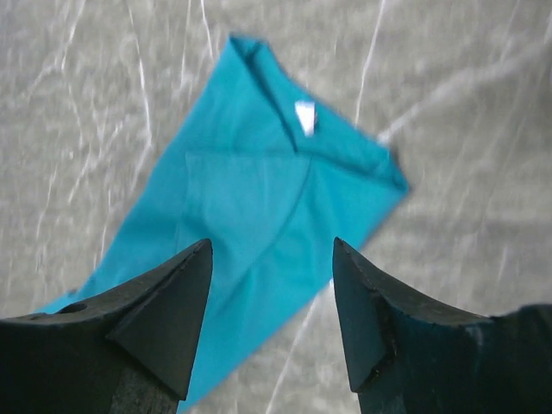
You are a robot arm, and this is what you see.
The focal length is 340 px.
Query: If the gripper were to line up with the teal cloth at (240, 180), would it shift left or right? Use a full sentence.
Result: From the hand's current position, the teal cloth at (240, 180) is to the left.
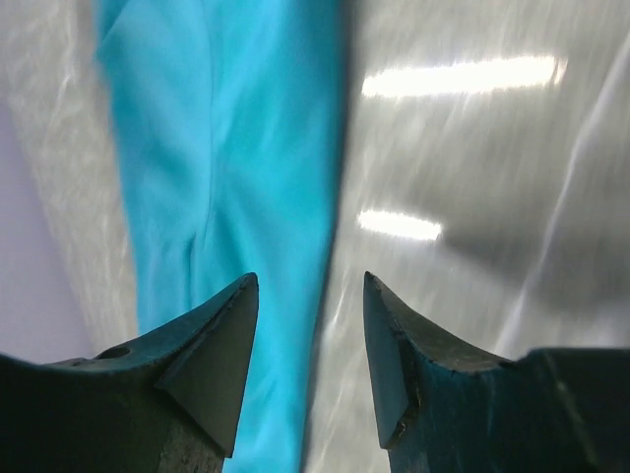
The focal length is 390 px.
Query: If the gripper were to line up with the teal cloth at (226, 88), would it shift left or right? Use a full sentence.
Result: From the hand's current position, the teal cloth at (226, 88) is to the left.
